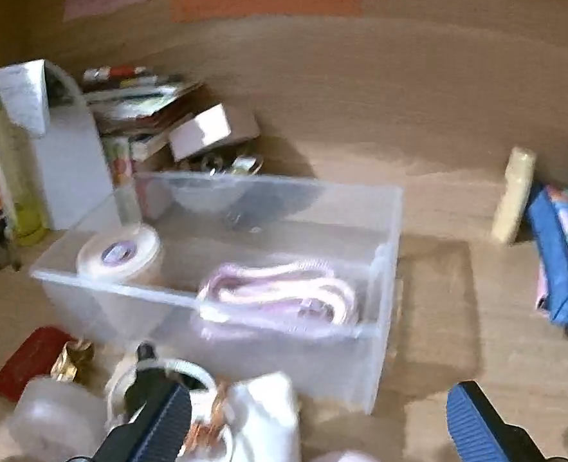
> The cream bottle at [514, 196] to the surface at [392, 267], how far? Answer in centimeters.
20.2cm.
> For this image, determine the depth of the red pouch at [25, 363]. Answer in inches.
9.9in.
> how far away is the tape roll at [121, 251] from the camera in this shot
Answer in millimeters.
280mm.
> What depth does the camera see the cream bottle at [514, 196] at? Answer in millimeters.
340mm.
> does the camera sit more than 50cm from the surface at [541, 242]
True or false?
False.
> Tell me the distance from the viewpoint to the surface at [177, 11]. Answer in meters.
0.399m.
